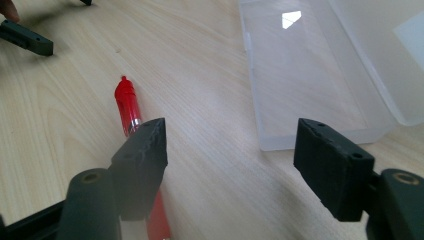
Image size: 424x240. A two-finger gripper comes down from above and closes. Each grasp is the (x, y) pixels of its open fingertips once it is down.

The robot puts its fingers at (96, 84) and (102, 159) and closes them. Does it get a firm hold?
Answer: No

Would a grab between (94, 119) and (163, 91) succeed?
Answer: Yes

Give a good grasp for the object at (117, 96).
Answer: [[106, 115], [152, 95]]

